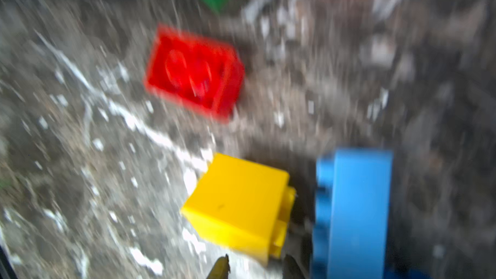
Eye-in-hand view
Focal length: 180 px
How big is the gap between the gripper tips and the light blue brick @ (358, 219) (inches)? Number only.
2.2
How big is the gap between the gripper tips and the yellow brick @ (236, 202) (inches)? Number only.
1.6
